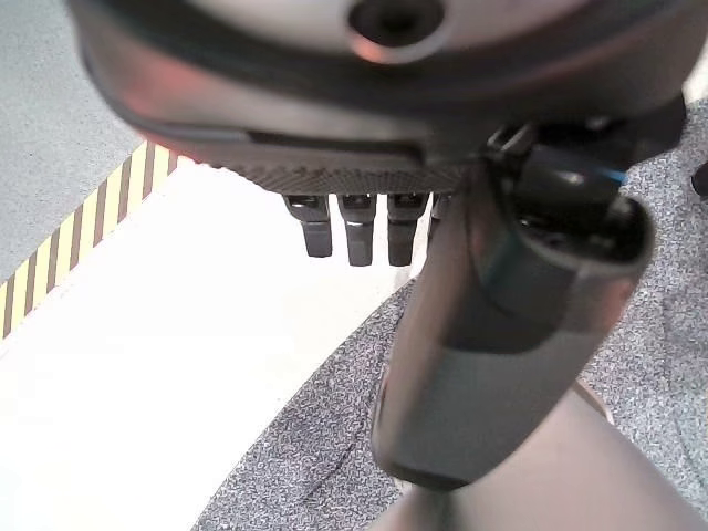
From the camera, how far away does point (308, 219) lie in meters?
0.145

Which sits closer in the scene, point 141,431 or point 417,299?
point 417,299

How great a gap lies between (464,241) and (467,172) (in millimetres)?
14

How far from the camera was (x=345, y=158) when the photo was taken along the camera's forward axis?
6.4 centimetres

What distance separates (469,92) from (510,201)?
0.019 meters

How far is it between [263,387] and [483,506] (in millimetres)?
473

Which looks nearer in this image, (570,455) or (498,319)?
(498,319)

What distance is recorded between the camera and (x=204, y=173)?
0.544 metres

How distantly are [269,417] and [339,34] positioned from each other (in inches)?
21.49

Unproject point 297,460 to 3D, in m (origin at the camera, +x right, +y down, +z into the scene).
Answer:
(-0.111, 0.269, 0.498)

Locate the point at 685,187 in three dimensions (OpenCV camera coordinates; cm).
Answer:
(43.9, -12.9, 46.6)

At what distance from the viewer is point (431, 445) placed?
0.090m

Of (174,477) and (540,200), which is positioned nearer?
(540,200)

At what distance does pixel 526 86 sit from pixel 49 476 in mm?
819

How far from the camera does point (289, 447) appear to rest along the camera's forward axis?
0.501 m

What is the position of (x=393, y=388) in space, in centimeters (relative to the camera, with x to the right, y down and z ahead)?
(0.6, 3.0, 9.0)

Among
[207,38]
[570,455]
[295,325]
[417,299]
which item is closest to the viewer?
[207,38]

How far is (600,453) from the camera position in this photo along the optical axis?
4.58 inches

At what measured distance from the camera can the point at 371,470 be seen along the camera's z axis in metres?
0.487

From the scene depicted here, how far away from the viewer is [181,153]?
6.5 cm

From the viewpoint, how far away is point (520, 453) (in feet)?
0.358

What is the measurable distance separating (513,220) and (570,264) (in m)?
0.012

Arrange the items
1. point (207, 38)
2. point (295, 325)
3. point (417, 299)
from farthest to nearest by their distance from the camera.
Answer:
point (295, 325), point (417, 299), point (207, 38)
